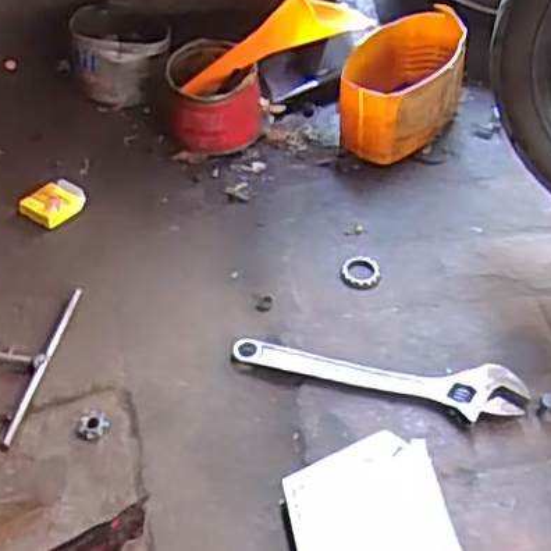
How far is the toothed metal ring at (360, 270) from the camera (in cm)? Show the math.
Edge pixels: (339, 272), (380, 273)
True size across the line of sight ≈ 4.5 cm
Apparent size = √((380 − 339)² + (273 − 272)²) = 41 px
Focal length ≈ 820 px
Distance = focal length × true size ÷ apparent size = 820 × 4.5 ÷ 41 = 90.0 cm
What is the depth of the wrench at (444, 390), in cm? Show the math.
Edge pixels: (235, 360), (530, 392)
True size across the line of sight ≈ 28.9 cm
Apparent size = √((530 − 235)² + (392 − 360)²) = 297 px
Distance = focal length × true size ÷ apparent size = 820 × 28.9 ÷ 297 = 79.8 cm
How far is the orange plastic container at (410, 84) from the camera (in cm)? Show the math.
Edge pixels: (403, 17), (402, 160)
True size across the line of sight ≈ 19.0 cm
Apparent size = √((403 − 402)² + (160 − 17)²) = 143 px
Distance = focal length × true size ÷ apparent size = 820 × 19.0 ÷ 143 = 109.0 cm
